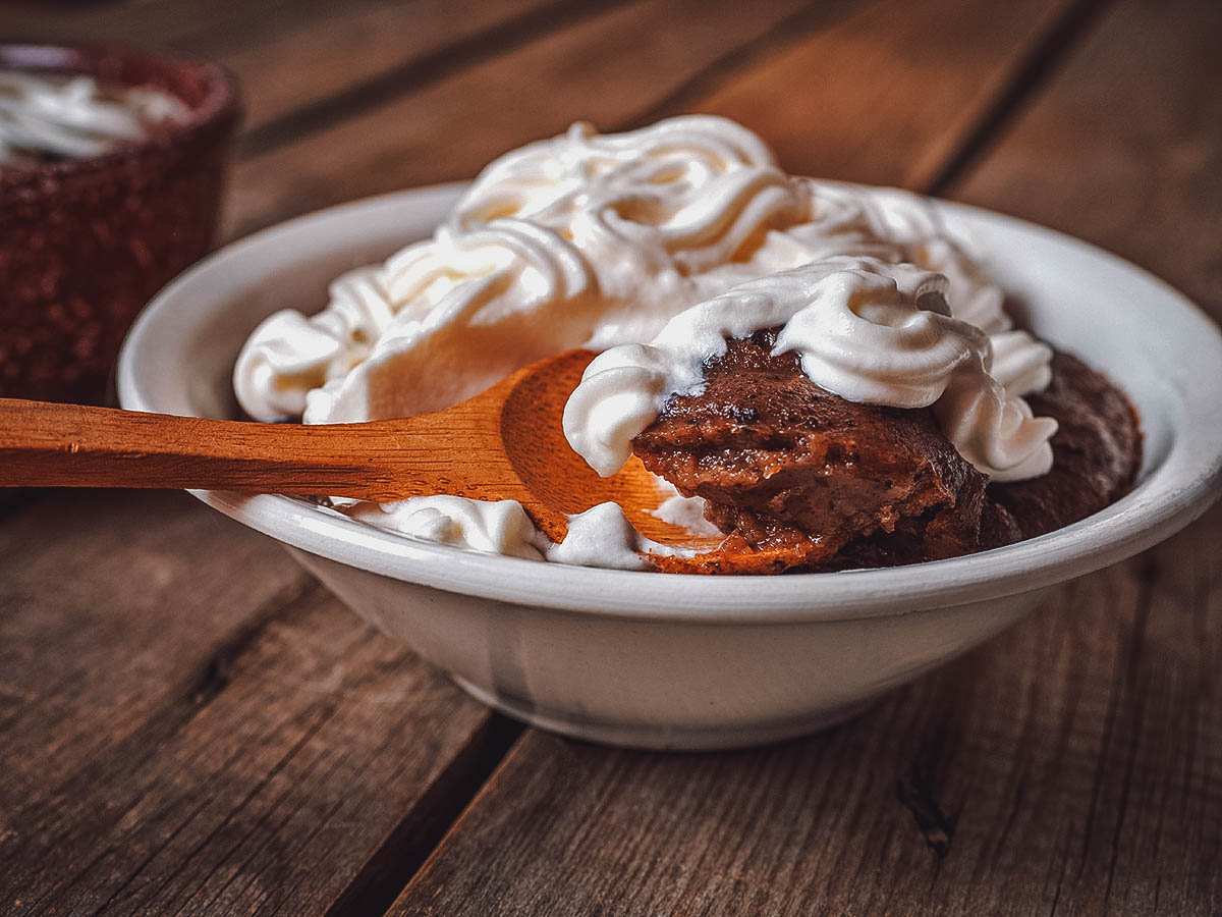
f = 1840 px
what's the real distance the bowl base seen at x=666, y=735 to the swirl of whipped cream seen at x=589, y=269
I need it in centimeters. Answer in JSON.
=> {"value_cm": 6.6}
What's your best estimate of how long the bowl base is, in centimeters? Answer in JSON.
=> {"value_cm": 5.8}
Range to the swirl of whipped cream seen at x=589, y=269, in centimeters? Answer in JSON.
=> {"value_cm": 26.1}
